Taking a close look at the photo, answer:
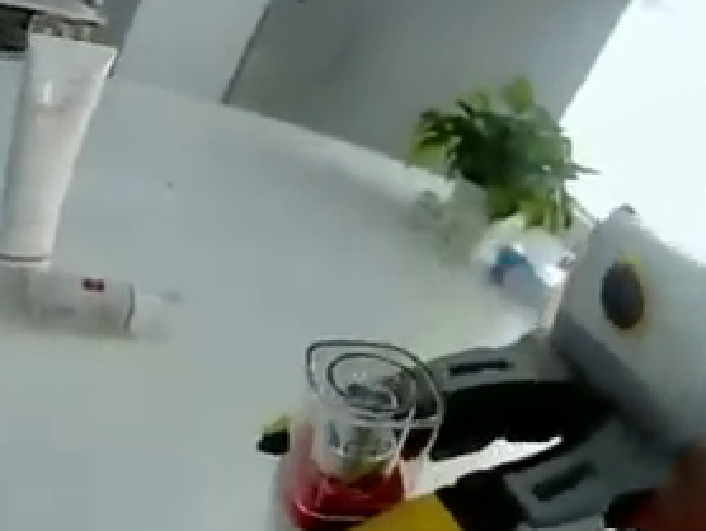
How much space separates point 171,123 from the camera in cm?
90.1

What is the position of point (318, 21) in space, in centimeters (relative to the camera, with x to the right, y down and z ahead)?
(-19.1, -155.3, 315.9)

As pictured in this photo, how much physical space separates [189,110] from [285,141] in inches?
9.04

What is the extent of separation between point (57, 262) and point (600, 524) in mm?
419

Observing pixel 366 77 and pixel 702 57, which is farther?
pixel 366 77

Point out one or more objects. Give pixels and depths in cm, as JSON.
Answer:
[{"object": "upright tube", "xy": [41, 146], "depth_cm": 29.6}]

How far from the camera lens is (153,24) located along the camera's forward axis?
7.693 feet

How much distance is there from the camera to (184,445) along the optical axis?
30.3 cm

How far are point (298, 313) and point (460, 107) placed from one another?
0.717 m

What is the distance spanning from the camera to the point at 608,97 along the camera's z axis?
217.0cm

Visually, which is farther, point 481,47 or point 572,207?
point 481,47

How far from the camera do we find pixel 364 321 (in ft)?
1.873

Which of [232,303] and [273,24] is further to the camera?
[273,24]

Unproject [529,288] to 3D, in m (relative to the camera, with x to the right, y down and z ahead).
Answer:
(0.328, 0.037, 0.962)

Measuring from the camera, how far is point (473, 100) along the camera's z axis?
44.44 inches

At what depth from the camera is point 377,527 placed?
0.142m

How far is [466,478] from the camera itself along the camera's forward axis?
0.515 ft

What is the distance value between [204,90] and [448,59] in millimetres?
1304
